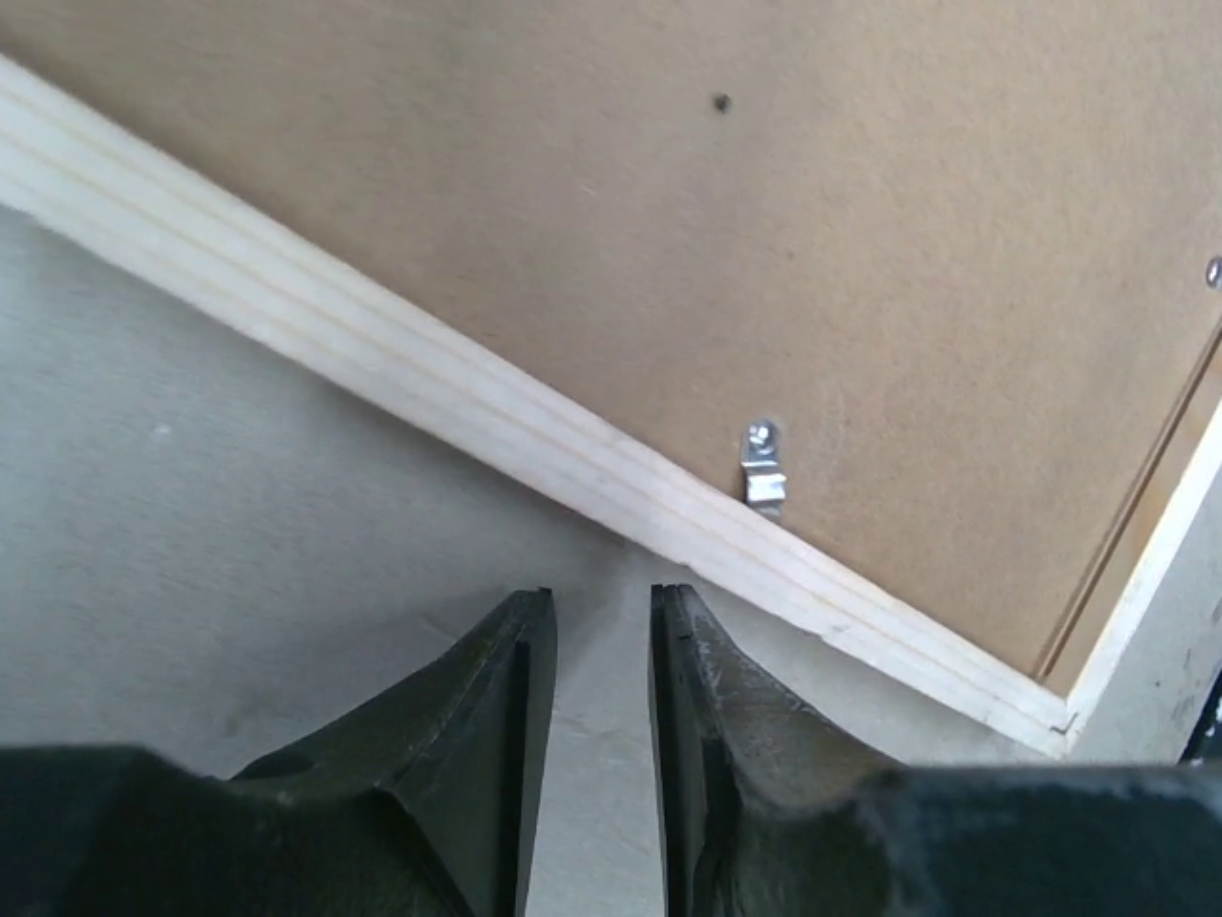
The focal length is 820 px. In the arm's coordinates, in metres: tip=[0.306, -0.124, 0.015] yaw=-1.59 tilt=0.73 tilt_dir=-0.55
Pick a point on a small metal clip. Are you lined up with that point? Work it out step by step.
Small metal clip: pixel (762, 465)
Going straight down, the gripper lands at: (588, 592)
Error right in the picture ≈ 0.034 m
Error up in the picture ≈ 0.023 m
Picture right, in the arm's axes = (cos(yaw), sin(yaw)) = (cos(-1.59), sin(-1.59)) = (-0.019, -1.000)
Picture up, in the arm's axes = (-sin(yaw), cos(yaw)) = (1.000, -0.019)
Move = error right × picture right + error up × picture up = 0.034 × (-0.019, -1.000) + 0.023 × (1.000, -0.019) = (0.022, -0.034) m
Target = tip + move = (0.306, -0.124) + (0.022, -0.034) = (0.328, -0.158) m
Distance to move = √(0.022² + (-0.034)²) = 0.040 m
Lined up (within 0.02 m)? 0.040 ≥ 0.02, so no
